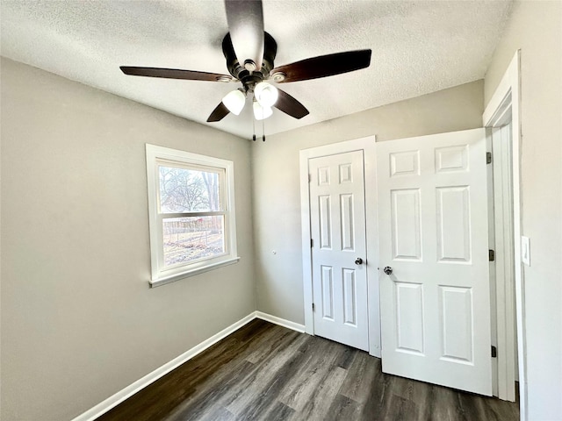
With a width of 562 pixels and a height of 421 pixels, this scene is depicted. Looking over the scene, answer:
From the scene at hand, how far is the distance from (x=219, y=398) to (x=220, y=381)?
0.57ft

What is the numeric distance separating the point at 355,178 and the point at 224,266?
175cm

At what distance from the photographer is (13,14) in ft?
3.26

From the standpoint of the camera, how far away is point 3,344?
1221mm

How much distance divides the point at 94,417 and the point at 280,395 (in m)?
1.33

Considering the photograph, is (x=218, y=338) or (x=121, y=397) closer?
(x=121, y=397)

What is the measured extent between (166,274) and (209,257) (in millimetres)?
507

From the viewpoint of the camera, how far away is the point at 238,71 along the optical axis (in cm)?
112

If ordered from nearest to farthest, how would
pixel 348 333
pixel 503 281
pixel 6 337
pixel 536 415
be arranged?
pixel 536 415 < pixel 6 337 < pixel 503 281 < pixel 348 333

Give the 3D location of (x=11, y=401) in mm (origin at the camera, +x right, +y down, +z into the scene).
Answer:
(-1540, 1092, 1239)

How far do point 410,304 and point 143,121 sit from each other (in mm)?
2719

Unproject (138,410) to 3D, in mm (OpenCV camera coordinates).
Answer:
(-1055, 1477, 1602)

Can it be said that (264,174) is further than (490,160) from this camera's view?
Yes

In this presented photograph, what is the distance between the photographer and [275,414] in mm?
1524

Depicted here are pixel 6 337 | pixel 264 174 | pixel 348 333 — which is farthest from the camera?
pixel 264 174

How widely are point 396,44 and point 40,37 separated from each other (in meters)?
1.93

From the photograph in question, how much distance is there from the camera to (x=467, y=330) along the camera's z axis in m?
1.61

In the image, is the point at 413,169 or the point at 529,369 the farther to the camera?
the point at 413,169

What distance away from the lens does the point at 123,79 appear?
59.2 inches

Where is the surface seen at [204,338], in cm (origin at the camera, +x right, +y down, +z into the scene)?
(-81, 136, 229)

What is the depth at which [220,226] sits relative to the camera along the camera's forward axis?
262 cm

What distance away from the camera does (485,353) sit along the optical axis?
157cm

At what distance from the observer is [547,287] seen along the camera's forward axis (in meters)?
0.79
